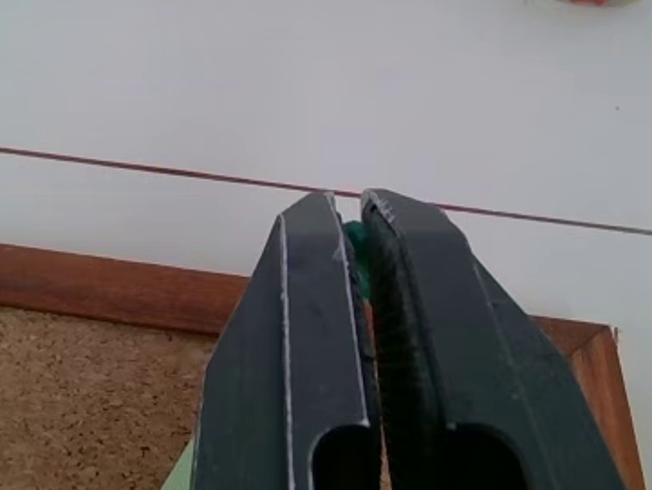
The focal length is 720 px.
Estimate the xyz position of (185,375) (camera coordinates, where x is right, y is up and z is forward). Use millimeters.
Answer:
(-33, -30, 166)

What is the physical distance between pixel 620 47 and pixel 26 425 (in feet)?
0.823

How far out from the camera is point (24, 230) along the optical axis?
0.650 ft

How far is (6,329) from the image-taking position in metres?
0.169

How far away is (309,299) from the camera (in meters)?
0.073

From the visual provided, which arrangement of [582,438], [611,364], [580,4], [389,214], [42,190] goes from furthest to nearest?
1. [580,4]
2. [42,190]
3. [611,364]
4. [389,214]
5. [582,438]

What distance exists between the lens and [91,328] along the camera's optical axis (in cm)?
17.2

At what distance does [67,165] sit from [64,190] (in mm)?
11

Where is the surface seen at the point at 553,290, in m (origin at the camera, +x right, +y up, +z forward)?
(0.061, -0.012, 0.203)

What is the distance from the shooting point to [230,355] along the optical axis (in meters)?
0.068

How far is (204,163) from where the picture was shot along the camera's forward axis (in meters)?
0.222

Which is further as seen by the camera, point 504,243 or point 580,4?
point 580,4

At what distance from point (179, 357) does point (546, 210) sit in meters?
0.119

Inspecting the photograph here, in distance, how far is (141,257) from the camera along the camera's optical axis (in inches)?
7.72

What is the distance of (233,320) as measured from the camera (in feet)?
0.238

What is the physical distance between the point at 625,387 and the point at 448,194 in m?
0.077

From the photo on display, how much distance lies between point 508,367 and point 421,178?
163mm

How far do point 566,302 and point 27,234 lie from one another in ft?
0.493

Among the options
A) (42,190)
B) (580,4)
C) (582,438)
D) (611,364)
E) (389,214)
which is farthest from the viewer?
(580,4)

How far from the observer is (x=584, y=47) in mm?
282

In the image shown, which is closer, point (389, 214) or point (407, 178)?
point (389, 214)

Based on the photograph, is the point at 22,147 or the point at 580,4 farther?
the point at 580,4

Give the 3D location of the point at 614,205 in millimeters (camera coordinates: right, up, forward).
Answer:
(88, 13, 226)
